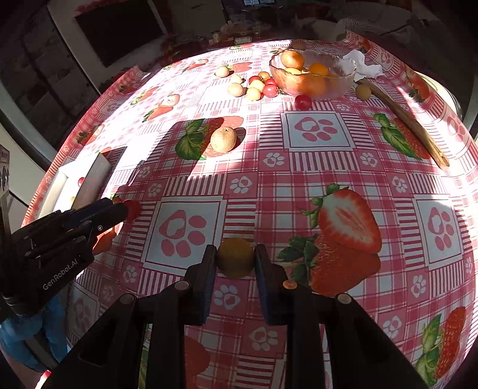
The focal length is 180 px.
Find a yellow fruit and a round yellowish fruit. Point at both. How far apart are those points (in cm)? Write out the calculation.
Yellow fruit: pixel (363, 91), depth ≈ 17.0 cm
Round yellowish fruit: pixel (235, 258), depth ≈ 10.7 cm
Difference in the image plane ≈ 25.9 cm
Depth difference = 17.0 − 10.7 = 6.3 cm
Total distance = √(difference in the image plane² + depth difference²) = √(25.9² + 6.3²) = 26.7 cm
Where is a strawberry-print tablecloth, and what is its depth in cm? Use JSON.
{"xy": [316, 185], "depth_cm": 14.2}
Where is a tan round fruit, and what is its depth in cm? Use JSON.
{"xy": [223, 138], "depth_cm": 16.7}
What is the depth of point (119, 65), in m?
1.589
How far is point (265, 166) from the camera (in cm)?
16.4
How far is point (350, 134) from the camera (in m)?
0.158
